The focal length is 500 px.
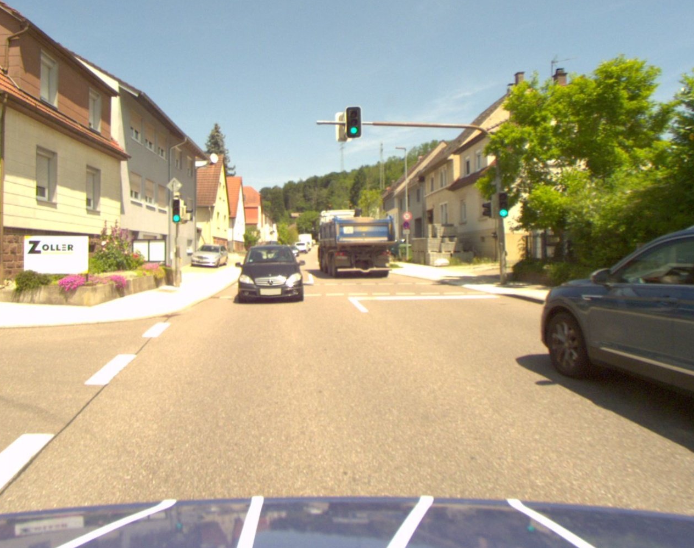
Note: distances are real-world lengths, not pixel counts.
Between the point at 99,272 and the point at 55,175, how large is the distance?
10.5ft

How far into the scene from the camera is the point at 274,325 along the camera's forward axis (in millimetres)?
10332

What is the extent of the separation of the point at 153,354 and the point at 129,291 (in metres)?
6.75

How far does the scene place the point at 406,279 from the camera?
22402mm

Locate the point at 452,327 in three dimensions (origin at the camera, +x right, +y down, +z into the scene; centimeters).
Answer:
(183, 99, 1004)

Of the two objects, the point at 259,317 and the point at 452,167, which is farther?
the point at 452,167

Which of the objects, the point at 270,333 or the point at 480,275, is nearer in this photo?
the point at 270,333

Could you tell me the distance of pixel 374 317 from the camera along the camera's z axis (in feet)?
36.8

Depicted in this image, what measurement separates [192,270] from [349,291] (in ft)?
45.9

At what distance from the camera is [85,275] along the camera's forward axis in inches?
443

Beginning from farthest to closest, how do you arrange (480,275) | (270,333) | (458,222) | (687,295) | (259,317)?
1. (458,222)
2. (480,275)
3. (259,317)
4. (270,333)
5. (687,295)

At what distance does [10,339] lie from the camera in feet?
24.9

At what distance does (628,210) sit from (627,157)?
4.52 meters

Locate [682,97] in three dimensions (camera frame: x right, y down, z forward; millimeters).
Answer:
(5926, -3254, 10244)

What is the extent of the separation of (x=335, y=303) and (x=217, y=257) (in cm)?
1848

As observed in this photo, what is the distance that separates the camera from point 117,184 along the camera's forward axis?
60.6 ft

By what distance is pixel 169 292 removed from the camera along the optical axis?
16.1 m

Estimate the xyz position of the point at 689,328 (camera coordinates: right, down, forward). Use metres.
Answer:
(2.45, 0.38, 4.25)

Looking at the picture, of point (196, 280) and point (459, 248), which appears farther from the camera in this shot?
point (459, 248)

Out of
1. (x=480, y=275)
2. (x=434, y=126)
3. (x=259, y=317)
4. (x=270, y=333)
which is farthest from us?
(x=480, y=275)

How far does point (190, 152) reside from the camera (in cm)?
3130

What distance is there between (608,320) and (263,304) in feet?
33.0

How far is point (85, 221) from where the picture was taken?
51.3ft
